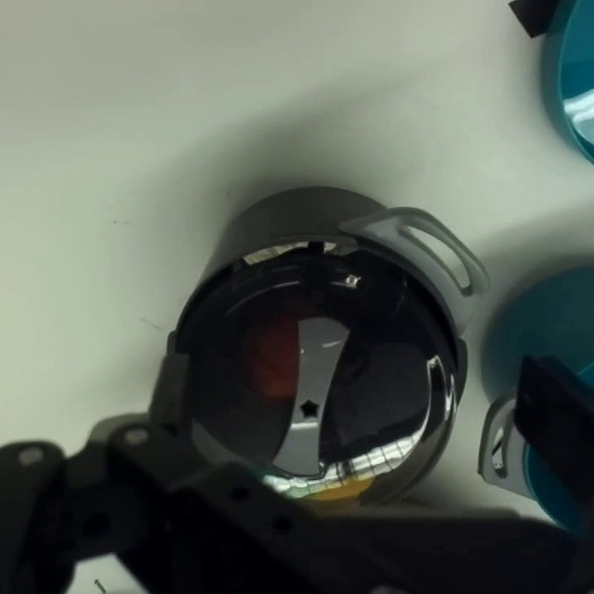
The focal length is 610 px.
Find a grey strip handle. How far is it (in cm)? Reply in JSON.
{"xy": [387, 228], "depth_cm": 21.9}
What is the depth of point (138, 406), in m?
0.366
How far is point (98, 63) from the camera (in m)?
0.277
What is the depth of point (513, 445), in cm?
26.1
